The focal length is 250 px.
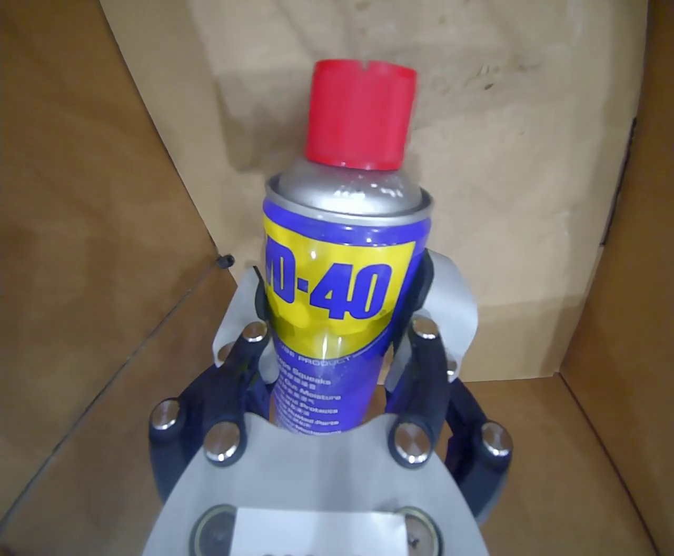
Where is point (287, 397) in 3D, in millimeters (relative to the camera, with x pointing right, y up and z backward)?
(-17, -60, -117)

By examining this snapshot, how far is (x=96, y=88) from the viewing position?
0.09 m

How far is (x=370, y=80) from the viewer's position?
0.07 metres

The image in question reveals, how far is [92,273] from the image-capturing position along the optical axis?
8.6cm

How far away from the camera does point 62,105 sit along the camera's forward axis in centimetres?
8.1

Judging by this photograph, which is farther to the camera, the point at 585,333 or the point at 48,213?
the point at 585,333

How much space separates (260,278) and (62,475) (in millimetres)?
88

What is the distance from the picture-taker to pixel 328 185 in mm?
76

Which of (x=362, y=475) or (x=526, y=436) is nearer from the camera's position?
(x=362, y=475)

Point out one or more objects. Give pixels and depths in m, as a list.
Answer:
- spray can [344, 264]: 0.077 m
- cardboard box [527, 158]: 0.108 m

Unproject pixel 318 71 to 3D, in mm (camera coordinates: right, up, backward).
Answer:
(-2, 58, -72)

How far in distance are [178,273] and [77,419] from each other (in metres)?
0.07

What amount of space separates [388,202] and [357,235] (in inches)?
0.58

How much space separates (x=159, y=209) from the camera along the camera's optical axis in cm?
11.8

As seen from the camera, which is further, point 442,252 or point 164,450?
point 442,252

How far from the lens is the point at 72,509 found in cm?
6.7

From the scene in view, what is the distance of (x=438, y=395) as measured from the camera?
6.6 cm

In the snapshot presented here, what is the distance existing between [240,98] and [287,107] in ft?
0.07
